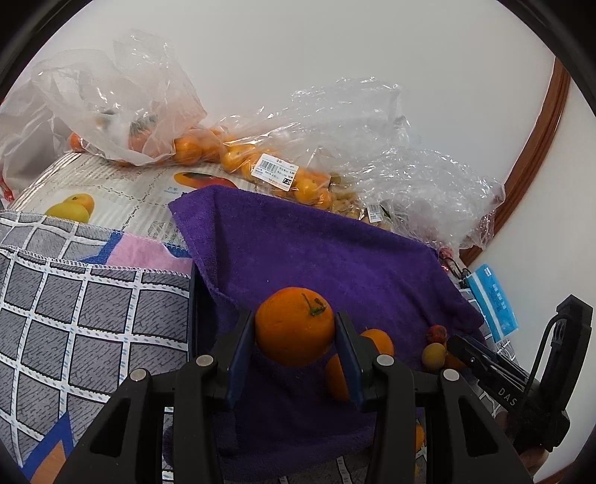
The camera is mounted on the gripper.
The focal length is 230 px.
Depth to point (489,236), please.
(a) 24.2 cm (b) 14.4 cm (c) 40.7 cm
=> c
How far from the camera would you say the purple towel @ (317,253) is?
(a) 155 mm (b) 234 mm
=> b
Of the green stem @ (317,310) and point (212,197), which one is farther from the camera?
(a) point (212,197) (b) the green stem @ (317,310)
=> a
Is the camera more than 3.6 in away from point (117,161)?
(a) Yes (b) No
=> a
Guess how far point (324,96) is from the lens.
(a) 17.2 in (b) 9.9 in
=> b
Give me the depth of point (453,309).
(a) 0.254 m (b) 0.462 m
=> a
